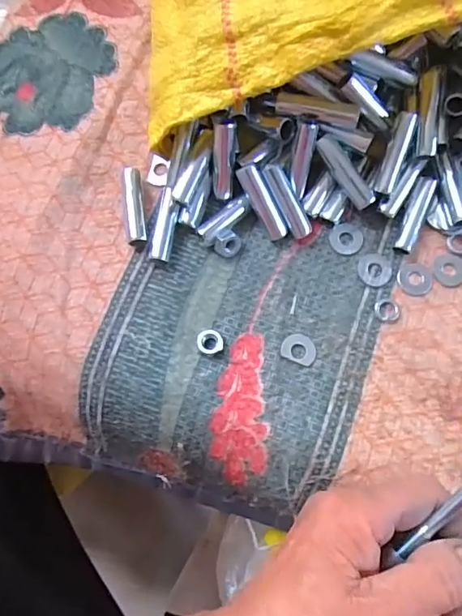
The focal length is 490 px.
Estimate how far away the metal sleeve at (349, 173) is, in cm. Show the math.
Opposite edges: (321, 137), (367, 207)
True span: about 4.5 cm
Apparent span = sqrt((367 - 321)^2 + (207 - 137)^2) = 84 px
Distance from the camera = focal length * true span / apparent span = 490 * 4.5 / 84 = 26.2 cm
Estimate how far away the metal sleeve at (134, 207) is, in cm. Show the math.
Opposite edges: (130, 167), (138, 247)
True span: about 4.4 cm
Apparent span = sqrt((138 - 130)^2 + (247 - 167)^2) = 80 px
Distance from the camera = focal length * true span / apparent span = 490 * 4.4 / 80 = 26.9 cm
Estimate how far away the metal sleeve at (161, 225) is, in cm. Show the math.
Opposite edges: (169, 187), (155, 261)
True span: about 4.1 cm
Apparent span = sqrt((169 - 155)^2 + (261 - 187)^2) = 75 px
Distance from the camera = focal length * true span / apparent span = 490 * 4.1 / 75 = 26.8 cm
